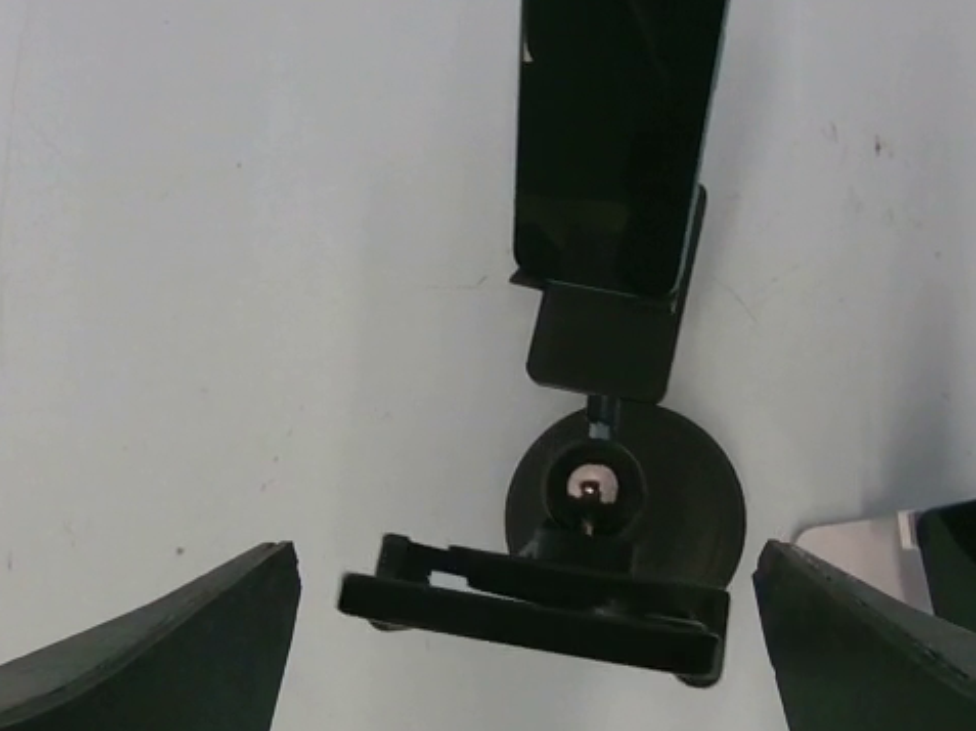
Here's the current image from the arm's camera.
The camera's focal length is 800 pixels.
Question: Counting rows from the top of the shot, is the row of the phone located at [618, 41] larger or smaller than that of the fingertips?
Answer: The row number is smaller for the phone located at [618, 41].

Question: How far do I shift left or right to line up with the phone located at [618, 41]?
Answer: My estimate is 0.03m right.

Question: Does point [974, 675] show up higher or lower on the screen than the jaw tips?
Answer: Point [974, 675] is lower in the image.

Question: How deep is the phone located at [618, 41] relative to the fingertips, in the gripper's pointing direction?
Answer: Looks like 0.21m.

